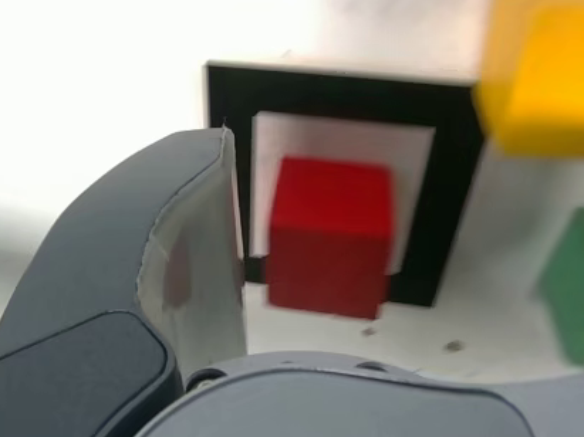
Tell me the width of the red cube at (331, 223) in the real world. Something like 0.038 metres.
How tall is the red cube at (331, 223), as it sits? Its top is 0.040 metres up.
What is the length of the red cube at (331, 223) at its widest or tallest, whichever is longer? Maybe 0.053 metres.
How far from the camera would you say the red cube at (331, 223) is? About 0.175 metres.
